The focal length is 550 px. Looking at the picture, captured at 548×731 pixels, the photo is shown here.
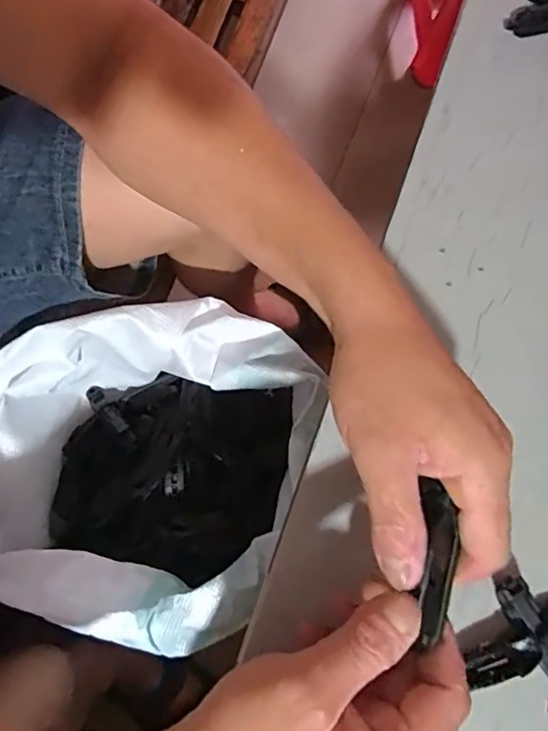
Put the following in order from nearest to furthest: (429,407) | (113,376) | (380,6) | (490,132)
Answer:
(429,407), (490,132), (113,376), (380,6)

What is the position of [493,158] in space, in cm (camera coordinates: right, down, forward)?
(14.7, -14.2, 38.4)

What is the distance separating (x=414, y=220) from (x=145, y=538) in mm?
372

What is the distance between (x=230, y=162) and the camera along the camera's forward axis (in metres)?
0.295

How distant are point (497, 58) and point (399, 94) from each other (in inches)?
26.08

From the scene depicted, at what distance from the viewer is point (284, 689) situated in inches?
8.82

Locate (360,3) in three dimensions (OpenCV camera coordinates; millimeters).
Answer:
(164, -720, 1081)

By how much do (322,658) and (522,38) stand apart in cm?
42.3

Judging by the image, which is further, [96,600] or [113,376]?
[113,376]

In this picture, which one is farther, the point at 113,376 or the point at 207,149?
the point at 113,376

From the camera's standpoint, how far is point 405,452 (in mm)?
240

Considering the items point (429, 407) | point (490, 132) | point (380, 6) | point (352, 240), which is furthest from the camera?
point (380, 6)

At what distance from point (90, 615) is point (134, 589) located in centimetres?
4.3

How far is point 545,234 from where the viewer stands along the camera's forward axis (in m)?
0.382

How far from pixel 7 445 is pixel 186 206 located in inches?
10.98

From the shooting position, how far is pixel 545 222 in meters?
0.383

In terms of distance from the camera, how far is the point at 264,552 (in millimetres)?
414

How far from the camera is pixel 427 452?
249mm

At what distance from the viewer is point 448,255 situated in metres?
0.368

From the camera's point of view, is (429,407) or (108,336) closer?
(429,407)

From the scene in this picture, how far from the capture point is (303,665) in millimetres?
229

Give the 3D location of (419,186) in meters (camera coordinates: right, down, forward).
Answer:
(0.095, -0.122, 0.377)

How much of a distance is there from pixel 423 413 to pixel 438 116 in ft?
0.805
